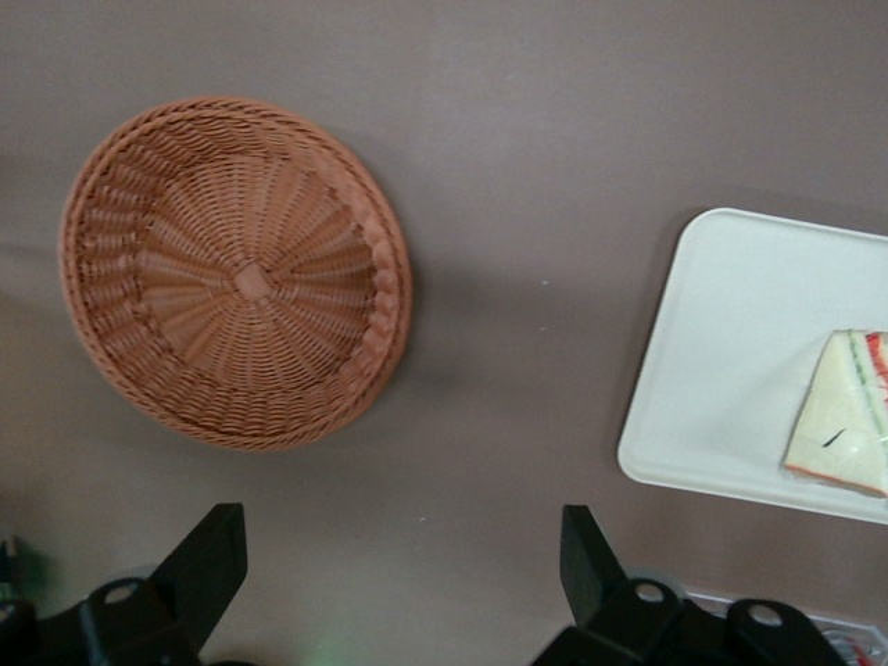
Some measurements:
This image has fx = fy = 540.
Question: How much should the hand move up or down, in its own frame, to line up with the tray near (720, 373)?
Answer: Down: 1.4 in

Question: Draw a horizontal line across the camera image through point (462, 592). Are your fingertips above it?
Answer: Yes

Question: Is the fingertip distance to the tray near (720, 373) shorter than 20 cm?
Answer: No

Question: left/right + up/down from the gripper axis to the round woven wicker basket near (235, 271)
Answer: Left: 7.0 in / up: 2.4 in

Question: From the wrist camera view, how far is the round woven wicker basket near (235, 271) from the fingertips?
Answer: ~15.0 in

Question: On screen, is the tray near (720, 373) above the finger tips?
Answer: Yes

